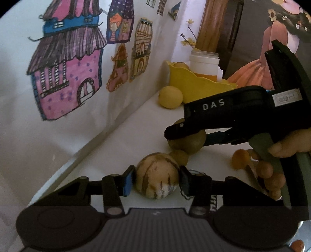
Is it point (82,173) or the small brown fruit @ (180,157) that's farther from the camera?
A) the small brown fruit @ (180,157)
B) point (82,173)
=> A
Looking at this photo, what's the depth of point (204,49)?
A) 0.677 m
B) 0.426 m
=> B
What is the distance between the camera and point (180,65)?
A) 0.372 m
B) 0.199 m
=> A
